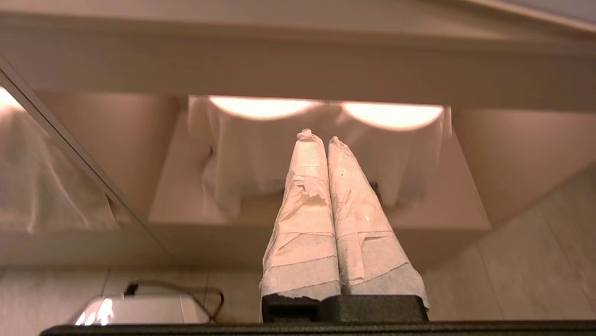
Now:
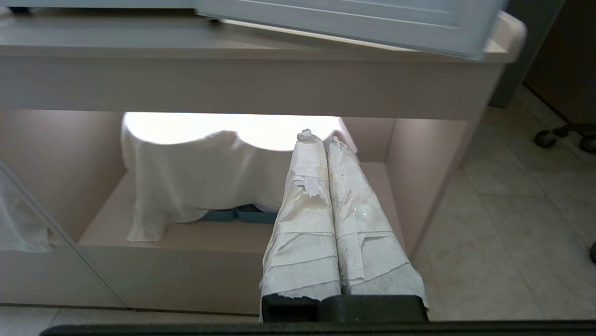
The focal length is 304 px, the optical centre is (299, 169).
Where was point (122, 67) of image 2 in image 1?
[290, 53]
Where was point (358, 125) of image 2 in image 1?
hidden
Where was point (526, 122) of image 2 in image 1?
hidden
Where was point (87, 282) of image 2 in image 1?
[147, 249]
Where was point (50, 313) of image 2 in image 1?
[102, 273]
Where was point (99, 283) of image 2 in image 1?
[160, 250]
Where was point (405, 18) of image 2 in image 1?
out of view
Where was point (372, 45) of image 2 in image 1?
out of view
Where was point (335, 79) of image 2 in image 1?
[550, 75]
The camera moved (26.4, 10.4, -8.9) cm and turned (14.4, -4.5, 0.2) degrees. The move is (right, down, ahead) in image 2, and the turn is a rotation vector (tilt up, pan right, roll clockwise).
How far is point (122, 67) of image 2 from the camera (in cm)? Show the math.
Same point in image 1: (290, 53)
Lens distortion: small
Corrected for the turn = (290, 53) rotated by (-14.4, 4.5, -0.2) degrees = (314, 134)
Disparity in x = 314 - 122 = 192 px
Pixels from centre = 314 - 299 = 15 px
Depth = (focal length * move right - pixels from centre * move ahead) / disparity = (304 * 26.4 - 15 * (-8.9)) / 192 = (8025.6 - (-133.5)) / 192 = 8159.1 / 192 = 42.5 cm
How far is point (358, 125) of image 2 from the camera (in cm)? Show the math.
Same point in image 1: hidden, so can't triangulate
Estimated depth ~ 90.9 cm
